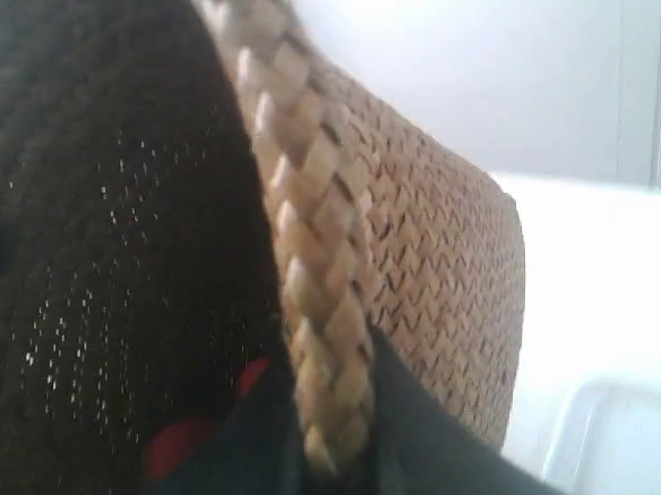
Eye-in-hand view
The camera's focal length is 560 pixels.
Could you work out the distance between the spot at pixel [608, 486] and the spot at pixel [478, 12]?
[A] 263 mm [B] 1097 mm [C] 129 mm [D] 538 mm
D
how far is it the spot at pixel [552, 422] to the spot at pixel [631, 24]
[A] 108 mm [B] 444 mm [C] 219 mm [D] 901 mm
B
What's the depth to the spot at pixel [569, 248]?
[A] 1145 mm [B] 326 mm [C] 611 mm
C
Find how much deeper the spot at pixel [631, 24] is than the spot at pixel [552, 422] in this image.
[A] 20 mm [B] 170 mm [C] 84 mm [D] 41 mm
B
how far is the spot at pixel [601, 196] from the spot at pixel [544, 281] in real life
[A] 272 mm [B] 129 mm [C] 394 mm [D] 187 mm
D
